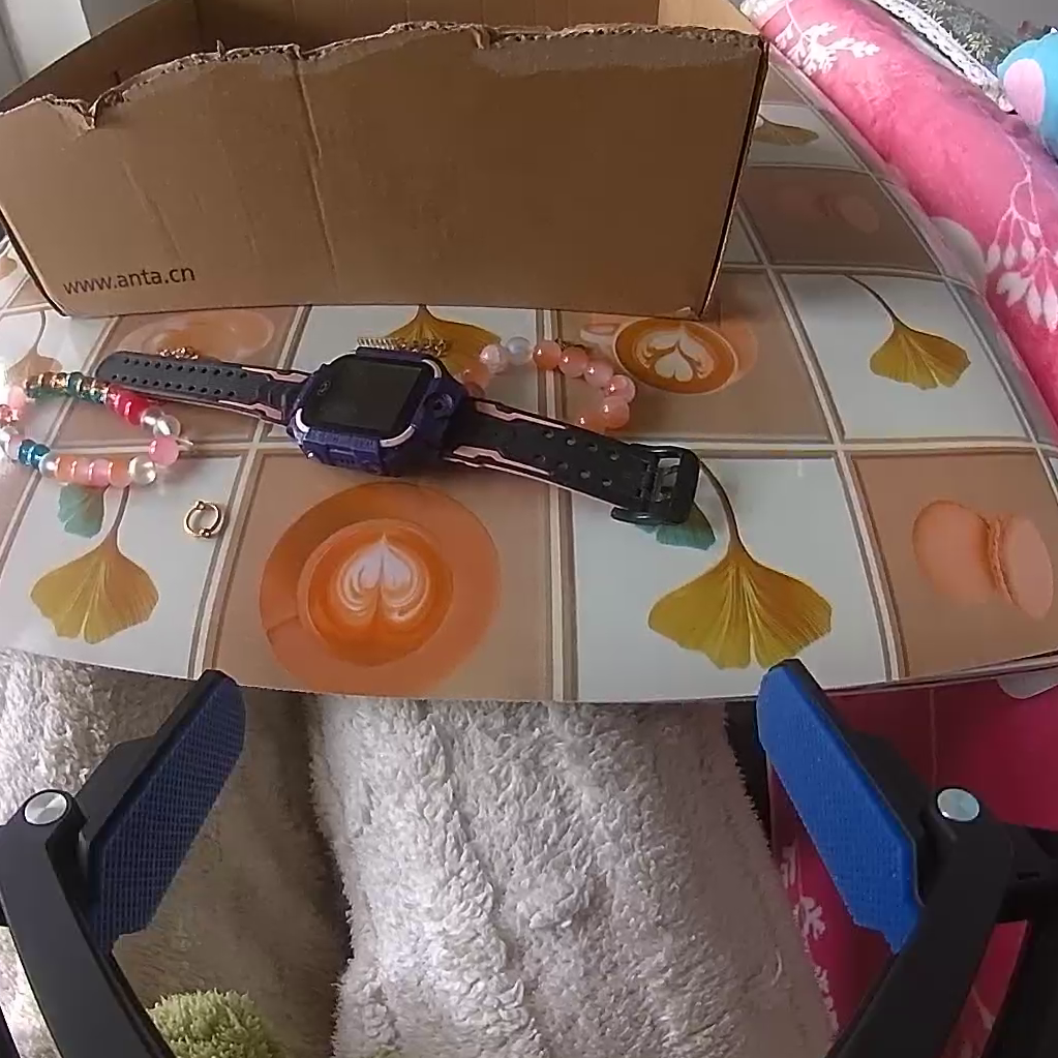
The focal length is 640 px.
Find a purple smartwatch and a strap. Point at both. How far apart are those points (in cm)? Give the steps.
Purple smartwatch: at (374, 410), depth ≈ 18.9 cm
Strap: at (650, 484), depth ≈ 18.3 cm
Offset across the image ≈ 8.5 cm
Depth offset = 18.9 - 18.3 = 0.6 cm
Distance = sqrt(offset across the image^2 + depth offset^2) = sqrt(8.5^2 + 0.6^2) = 8.5 cm
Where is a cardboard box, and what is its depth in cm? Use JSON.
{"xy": [437, 125], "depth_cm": 17.3}
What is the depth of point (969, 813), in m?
0.060
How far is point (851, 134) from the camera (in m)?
0.332
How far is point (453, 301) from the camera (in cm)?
23.8
